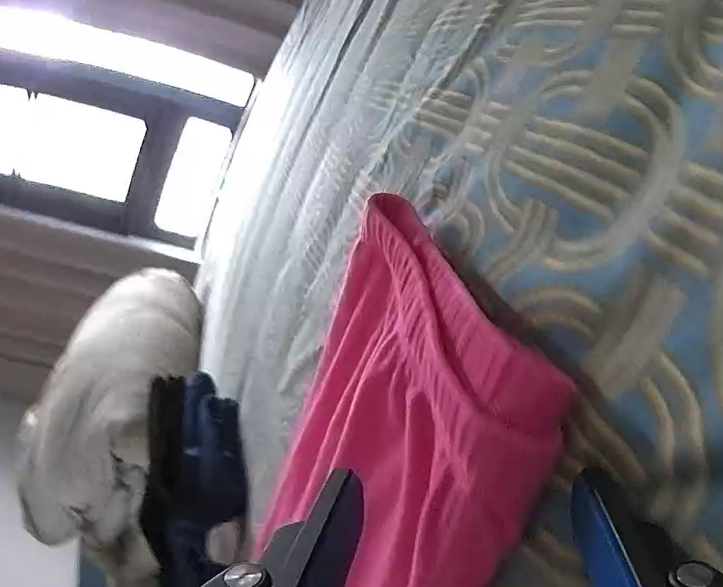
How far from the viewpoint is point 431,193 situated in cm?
20.5

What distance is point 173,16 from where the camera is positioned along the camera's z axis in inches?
69.83

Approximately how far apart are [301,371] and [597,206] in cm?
22.9

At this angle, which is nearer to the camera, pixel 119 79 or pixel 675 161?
pixel 675 161

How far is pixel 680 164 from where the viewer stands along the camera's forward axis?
0.305 ft

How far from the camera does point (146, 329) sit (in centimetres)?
100.2

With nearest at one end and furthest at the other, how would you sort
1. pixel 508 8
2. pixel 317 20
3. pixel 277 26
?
pixel 508 8 → pixel 317 20 → pixel 277 26

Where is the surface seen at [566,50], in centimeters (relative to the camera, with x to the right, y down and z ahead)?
(6.4, -8.3, 14.5)

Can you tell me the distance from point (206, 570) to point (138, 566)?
881mm

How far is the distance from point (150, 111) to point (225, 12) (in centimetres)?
56.6

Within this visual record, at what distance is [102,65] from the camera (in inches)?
75.61

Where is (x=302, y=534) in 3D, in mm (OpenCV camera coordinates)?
(-13, 44, 87)

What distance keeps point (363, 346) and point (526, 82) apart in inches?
4.68

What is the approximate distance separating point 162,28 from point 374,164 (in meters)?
2.027

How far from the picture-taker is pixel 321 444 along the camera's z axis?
210 millimetres

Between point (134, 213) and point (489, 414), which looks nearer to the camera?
point (489, 414)

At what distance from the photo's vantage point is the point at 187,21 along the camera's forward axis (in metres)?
1.793

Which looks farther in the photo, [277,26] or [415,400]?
[277,26]

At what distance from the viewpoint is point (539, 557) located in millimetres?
105

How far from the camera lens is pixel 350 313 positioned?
21.5 centimetres

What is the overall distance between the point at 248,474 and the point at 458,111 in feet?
1.099

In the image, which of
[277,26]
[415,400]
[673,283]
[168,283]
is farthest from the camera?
[277,26]

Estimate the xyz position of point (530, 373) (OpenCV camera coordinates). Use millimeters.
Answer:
(38, 18, 109)
